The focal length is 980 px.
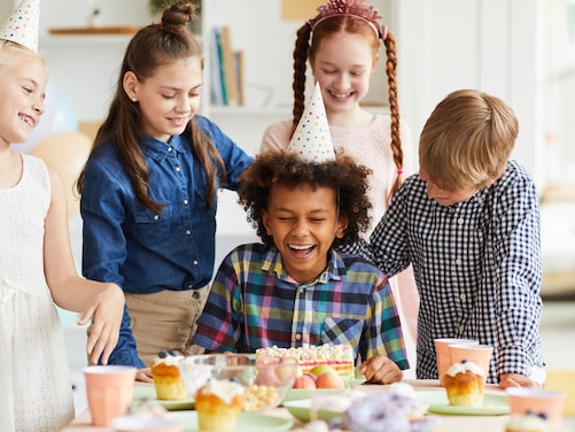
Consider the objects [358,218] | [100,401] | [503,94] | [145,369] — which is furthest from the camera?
[503,94]

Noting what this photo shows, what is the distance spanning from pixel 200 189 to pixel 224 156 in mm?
144

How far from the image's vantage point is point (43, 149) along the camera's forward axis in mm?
3327

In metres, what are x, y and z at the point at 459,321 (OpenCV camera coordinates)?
(0.34, 0.21, 1.95)

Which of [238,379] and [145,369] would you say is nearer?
[238,379]

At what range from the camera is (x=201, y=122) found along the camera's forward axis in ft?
7.35

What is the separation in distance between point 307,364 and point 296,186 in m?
0.44

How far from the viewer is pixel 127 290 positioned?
2065mm

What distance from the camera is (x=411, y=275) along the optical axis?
2445 millimetres

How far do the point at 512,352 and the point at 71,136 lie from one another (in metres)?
2.08

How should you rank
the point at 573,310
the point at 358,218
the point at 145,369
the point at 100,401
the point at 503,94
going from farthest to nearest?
the point at 573,310 → the point at 503,94 → the point at 358,218 → the point at 145,369 → the point at 100,401

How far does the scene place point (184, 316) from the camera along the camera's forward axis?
207 cm

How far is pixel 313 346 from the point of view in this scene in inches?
67.3

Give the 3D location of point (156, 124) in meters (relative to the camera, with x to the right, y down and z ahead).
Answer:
(-0.27, -0.19, 2.02)

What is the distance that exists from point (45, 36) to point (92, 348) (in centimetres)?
254

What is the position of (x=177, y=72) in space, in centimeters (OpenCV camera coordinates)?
(-22, -29, 199)

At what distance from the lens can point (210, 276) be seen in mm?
2134

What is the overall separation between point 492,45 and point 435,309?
2.22 m

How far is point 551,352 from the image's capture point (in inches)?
243

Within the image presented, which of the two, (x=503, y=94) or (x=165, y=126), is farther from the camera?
(x=503, y=94)

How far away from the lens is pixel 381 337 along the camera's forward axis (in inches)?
74.1

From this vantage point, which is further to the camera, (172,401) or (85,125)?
(85,125)

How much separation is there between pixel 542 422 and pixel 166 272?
112cm
